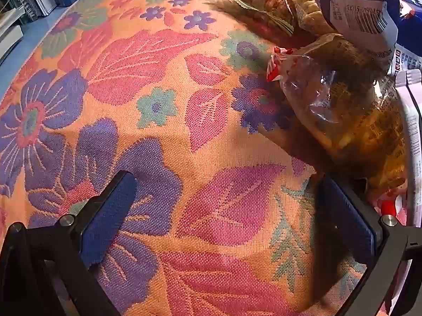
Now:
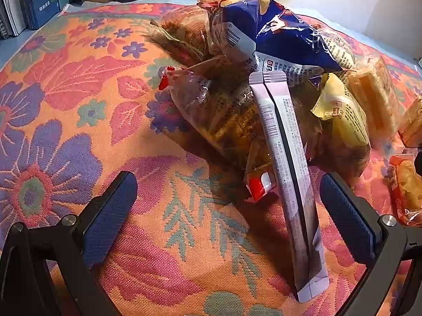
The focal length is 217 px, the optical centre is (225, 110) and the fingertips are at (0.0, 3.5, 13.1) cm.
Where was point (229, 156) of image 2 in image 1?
[344, 164]
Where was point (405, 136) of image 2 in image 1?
out of view
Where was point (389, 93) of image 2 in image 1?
out of view
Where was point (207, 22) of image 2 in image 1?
out of view
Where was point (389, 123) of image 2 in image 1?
out of view
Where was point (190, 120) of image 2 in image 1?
[305, 121]
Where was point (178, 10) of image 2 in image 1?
out of view
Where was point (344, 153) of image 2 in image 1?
out of view
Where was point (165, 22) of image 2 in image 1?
out of view
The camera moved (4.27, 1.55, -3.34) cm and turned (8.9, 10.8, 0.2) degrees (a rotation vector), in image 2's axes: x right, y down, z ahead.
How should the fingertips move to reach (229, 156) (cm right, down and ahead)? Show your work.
Match in image 1: (344, 164)
Lens distortion: too large to triangulate
Depth by eye ≈ 13.8 cm
Right of the camera = (x - centre x) · depth / focal length = (229 - 225) · 13.8 / 217 = 0.3 cm
Down from the camera = (y - centre y) · depth / focal length = (156 - 110) · 13.8 / 217 = 2.9 cm
Offset = (right, down, depth) - fingertips = (0.3, 2.9, 13.8) - (0.0, 3.5, 13.1) = (0.3, -0.6, 0.7) cm
Is that point where the fingertips would close? maybe
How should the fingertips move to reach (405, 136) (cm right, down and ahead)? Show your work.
Match in image 1: out of view, so can't triangulate
Depth by eye ≈ 18.7 cm
Right of the camera ≈ 21.0 cm
Down from the camera ≈ 3.0 cm
Offset = (right, down, depth) - fingertips = (21.0, 3.0, 18.7) - (0.0, 3.5, 13.1) = (21.0, -0.5, 5.6) cm
Is that point where the fingertips would close? no
